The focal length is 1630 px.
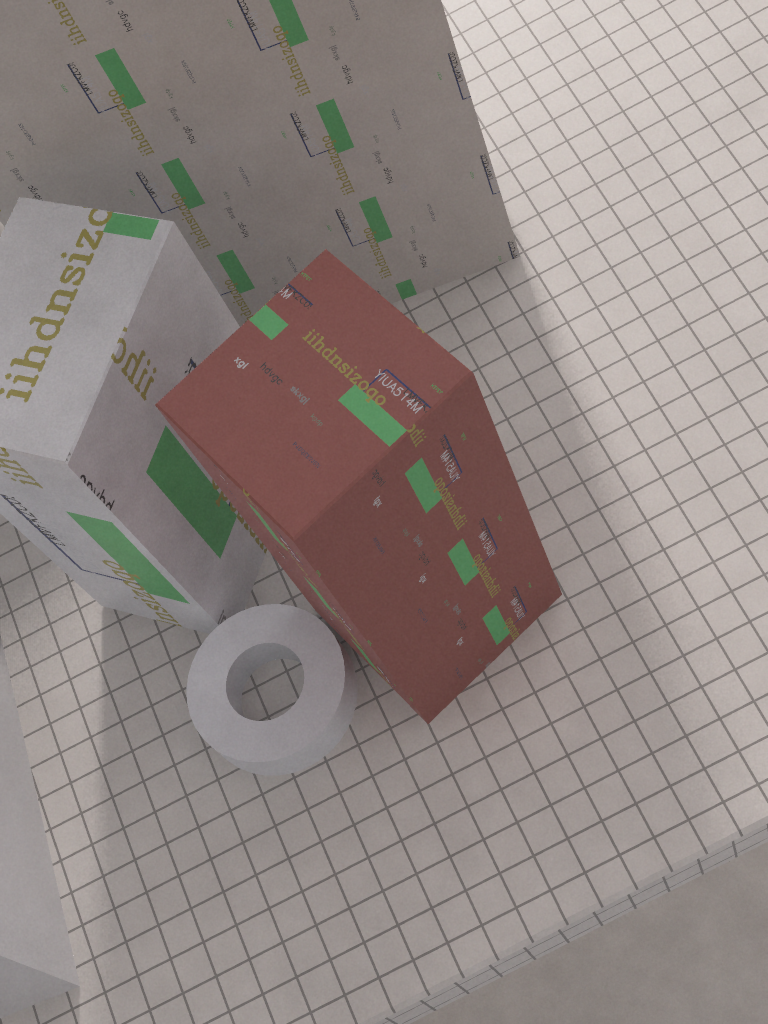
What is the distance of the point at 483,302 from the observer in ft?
2.309

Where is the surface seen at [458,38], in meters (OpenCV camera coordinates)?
(0.035, -0.223, 0.768)

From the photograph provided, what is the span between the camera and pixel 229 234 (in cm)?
64.6

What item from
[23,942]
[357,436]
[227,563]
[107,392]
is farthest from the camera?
[227,563]

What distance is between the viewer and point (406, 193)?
2.138 ft

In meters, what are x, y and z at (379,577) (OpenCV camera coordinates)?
(-0.001, 0.021, 0.524)

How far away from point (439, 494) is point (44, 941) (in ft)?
0.774

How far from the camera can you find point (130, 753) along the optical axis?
65.6cm

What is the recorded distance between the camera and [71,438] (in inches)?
20.67

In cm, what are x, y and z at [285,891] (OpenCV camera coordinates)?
(-3.7, 14.3, 61.6)

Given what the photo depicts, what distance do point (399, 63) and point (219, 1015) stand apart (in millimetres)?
354

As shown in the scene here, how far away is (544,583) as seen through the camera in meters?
0.619

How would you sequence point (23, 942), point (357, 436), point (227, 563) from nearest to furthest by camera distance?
point (357, 436) < point (23, 942) < point (227, 563)

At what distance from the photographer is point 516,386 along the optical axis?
0.683 m

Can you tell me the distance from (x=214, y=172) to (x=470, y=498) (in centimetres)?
17.4

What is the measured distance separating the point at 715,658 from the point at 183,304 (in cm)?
23.7

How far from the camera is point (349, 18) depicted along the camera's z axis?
562 mm

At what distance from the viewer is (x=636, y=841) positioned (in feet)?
1.942

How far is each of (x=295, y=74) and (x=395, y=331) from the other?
0.449 ft

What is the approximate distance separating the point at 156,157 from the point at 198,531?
13.9 cm

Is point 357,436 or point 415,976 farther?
point 415,976

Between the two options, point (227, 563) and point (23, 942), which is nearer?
point (23, 942)

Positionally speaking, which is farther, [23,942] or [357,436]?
[23,942]
